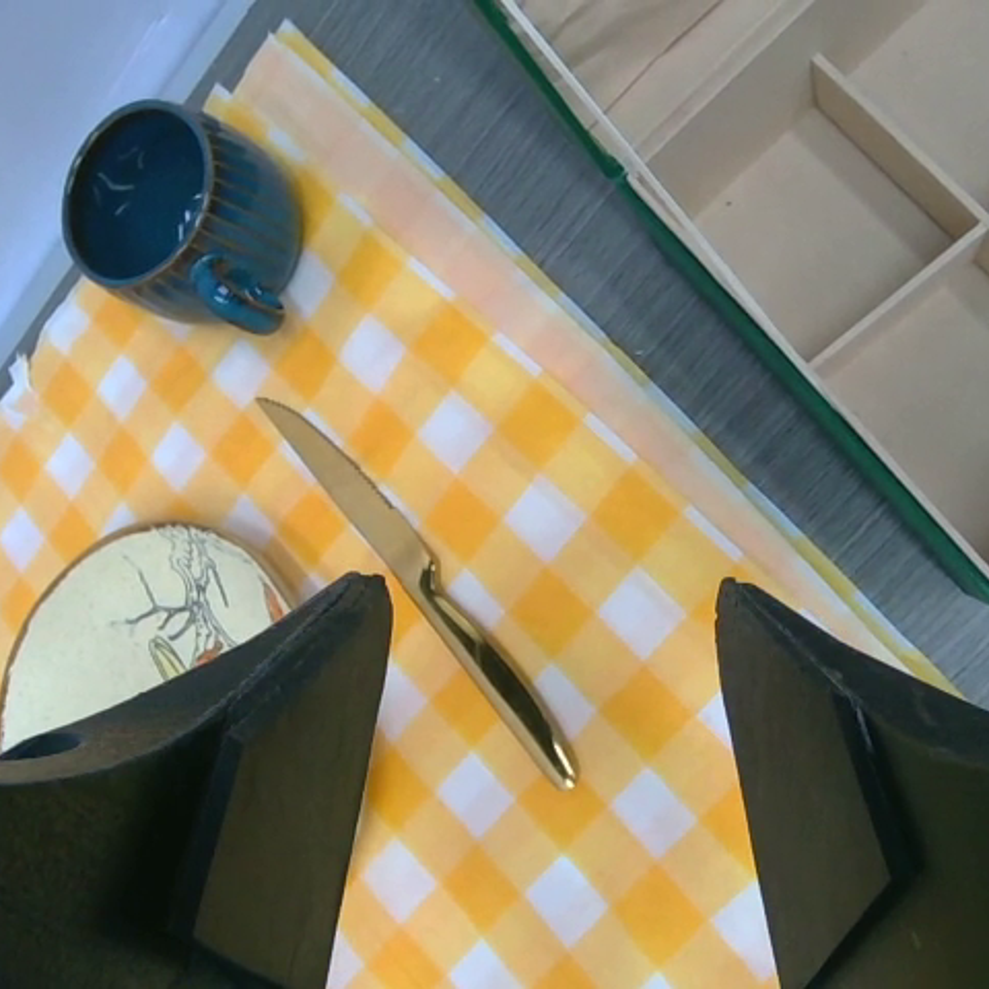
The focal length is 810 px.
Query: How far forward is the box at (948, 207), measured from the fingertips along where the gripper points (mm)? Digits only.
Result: 149
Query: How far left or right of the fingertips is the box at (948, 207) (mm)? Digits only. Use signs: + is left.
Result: -124
